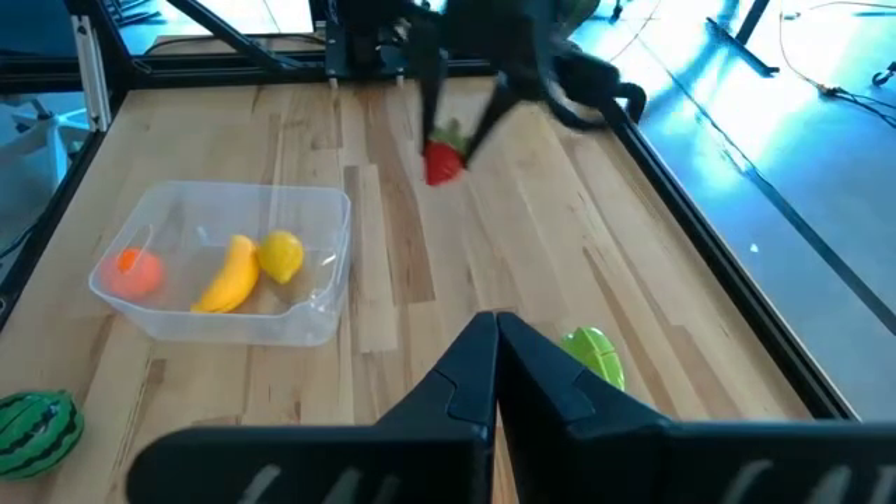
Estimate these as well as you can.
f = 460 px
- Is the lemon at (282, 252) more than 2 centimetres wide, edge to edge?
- yes
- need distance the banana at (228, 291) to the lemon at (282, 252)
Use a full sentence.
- The straight-line distance between the banana at (228, 291) and the lemon at (282, 252) is 6.0 centimetres.
